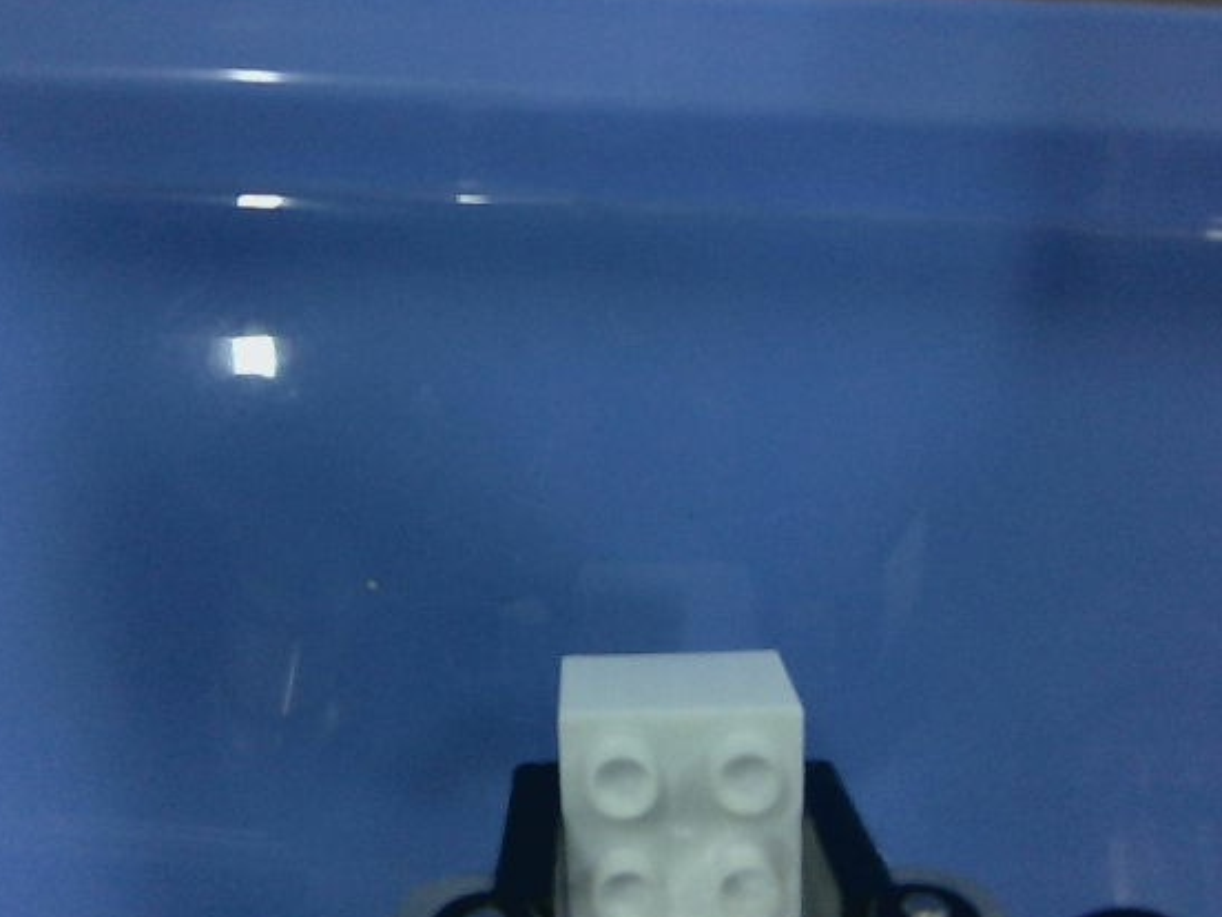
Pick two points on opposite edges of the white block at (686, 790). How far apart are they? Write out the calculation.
Physical size ≈ 3.3 cm
Edge pixels: (562, 793), (799, 788)
Size in the image = √((799 - 562)² + (793 - 788)²) = 237 px
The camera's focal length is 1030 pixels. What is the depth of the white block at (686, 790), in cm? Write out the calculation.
Distance from the camera = focal length · physical size / size in the image = 1030 · 3.3 / 237 = 14.3 cm
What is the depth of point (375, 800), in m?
0.168
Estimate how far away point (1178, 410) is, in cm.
15.2
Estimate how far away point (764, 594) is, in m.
0.159
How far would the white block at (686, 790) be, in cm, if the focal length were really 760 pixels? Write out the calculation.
Distance from the camera = focal length · physical size / size in the image = 760 · 3.3 / 237 = 10.6 cm
